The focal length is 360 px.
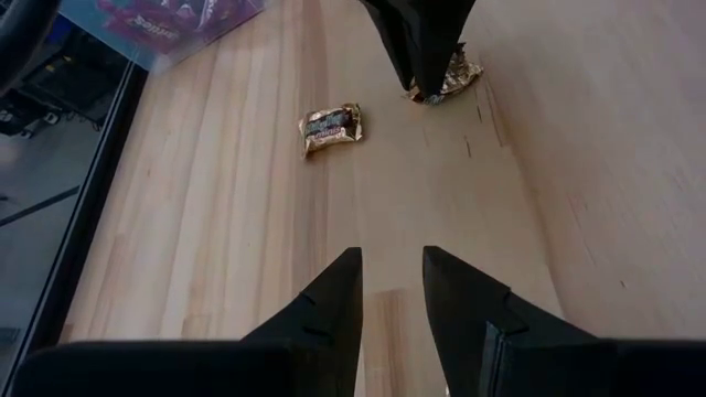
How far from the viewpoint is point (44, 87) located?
92.56 inches

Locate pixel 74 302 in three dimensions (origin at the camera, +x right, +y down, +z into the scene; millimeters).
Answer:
(-256, 92, 321)

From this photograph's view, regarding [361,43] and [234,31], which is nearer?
[361,43]

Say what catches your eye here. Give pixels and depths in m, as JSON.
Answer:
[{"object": "loose gold candy", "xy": [332, 126], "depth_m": 0.244}]

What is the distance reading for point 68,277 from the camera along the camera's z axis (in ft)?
1.083

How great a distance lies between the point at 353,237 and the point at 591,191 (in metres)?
0.122

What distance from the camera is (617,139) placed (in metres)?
0.166

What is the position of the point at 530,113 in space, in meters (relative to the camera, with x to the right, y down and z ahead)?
(0.094, -0.048, 0.192)

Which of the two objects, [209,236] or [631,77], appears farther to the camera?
[209,236]

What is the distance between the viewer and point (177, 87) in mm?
410

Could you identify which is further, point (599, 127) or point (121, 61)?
point (121, 61)

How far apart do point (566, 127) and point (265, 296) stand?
0.195 meters

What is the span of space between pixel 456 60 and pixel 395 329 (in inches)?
6.38

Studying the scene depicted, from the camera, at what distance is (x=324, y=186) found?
238 mm

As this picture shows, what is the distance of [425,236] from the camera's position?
0.624 feet

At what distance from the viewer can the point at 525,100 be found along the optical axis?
0.196m

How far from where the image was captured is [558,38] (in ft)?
0.665

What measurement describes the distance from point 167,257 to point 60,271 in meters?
0.130
